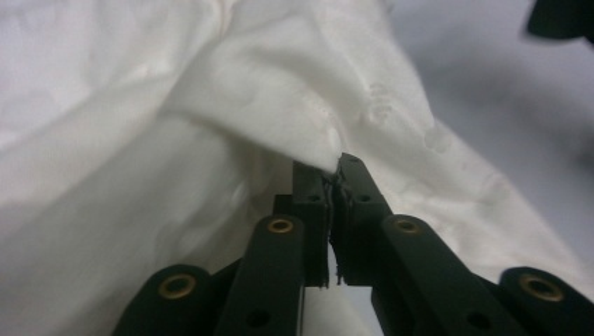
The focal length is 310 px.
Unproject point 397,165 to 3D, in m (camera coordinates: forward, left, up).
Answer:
(0.131, -0.043, 0.001)

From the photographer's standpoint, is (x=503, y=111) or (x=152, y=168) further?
(x=503, y=111)

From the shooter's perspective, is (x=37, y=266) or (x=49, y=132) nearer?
(x=37, y=266)

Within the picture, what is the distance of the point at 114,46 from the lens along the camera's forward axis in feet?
0.39

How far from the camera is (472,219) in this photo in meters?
0.13

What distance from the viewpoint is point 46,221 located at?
0.257 ft

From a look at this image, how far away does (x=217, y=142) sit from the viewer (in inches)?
3.86

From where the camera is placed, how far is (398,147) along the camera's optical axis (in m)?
0.13

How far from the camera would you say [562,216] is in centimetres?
17.6

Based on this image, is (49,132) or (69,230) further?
(49,132)

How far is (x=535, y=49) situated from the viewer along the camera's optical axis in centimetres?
26.0

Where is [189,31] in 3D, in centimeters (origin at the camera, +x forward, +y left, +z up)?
(11.4, 4.1, 5.2)

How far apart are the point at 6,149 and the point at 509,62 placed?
11.99 inches

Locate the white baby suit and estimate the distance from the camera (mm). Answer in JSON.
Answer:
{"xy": [210, 140], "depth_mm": 97}

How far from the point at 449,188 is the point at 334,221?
0.07 meters

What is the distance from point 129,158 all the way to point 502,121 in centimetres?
21.6

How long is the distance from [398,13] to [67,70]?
203mm

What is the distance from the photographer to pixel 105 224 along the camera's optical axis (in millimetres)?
82
